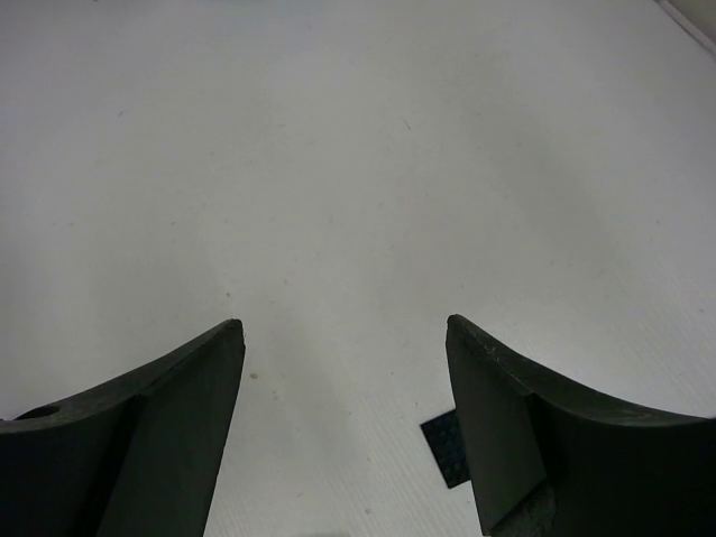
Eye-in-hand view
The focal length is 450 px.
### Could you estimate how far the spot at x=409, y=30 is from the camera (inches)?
16.9

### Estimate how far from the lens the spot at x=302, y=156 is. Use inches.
15.7

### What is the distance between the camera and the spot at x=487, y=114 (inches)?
15.6

